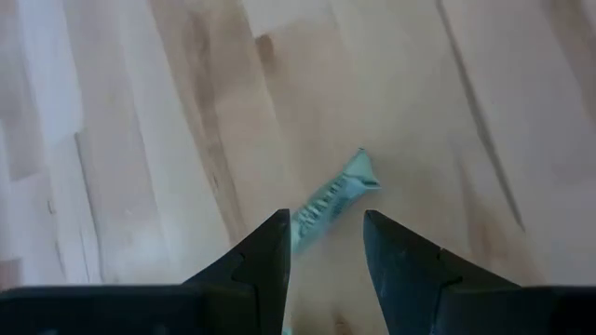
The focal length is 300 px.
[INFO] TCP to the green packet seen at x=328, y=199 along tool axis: 2.6 centimeters
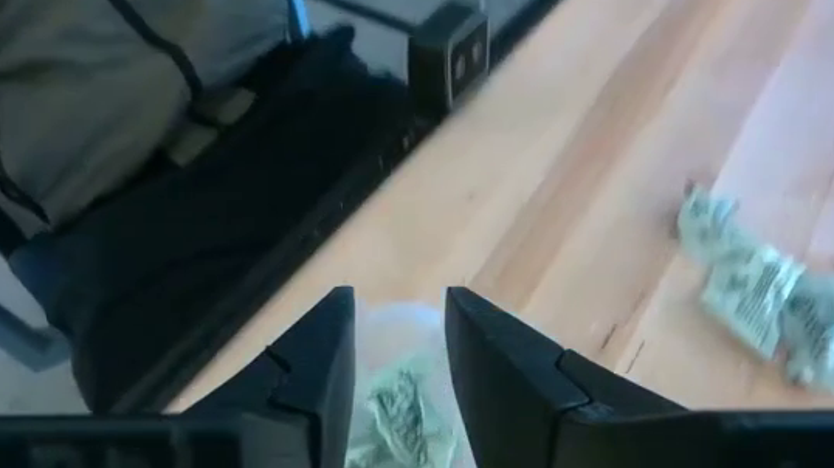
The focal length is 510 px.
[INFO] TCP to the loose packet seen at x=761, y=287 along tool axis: 9.8 centimeters
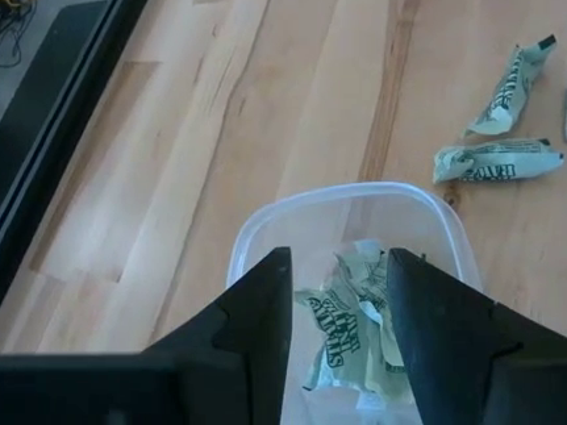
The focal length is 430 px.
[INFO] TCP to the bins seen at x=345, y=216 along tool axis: 10.3 centimeters
